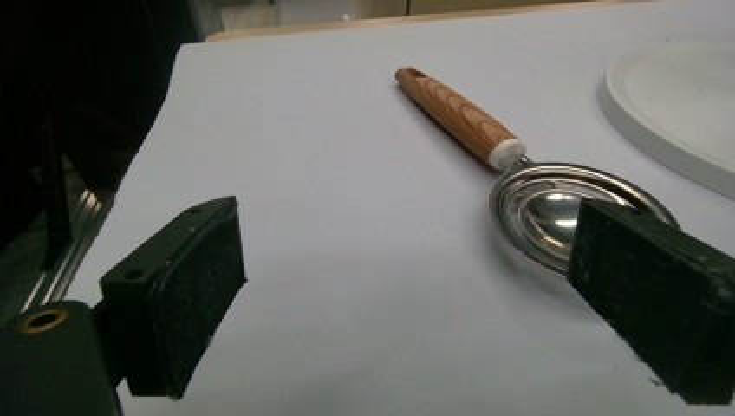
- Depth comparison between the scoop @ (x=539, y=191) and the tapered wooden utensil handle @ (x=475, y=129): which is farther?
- The tapered wooden utensil handle.
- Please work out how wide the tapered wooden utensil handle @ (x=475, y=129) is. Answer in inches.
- Roughly 0.8 inches.
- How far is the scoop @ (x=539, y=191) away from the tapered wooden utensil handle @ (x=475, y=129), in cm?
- Roughly 5.0 centimeters.
